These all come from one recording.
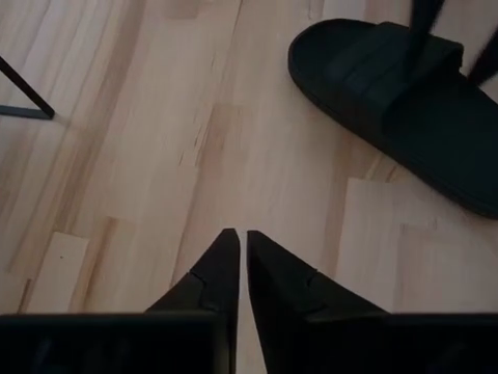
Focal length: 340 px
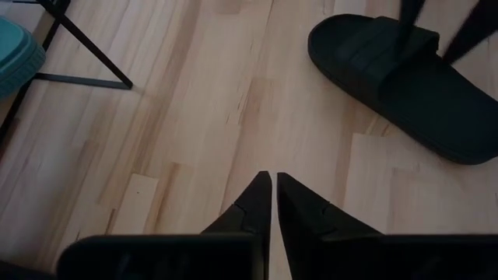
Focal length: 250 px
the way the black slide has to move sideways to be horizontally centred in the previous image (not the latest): left.
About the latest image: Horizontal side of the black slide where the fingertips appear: left
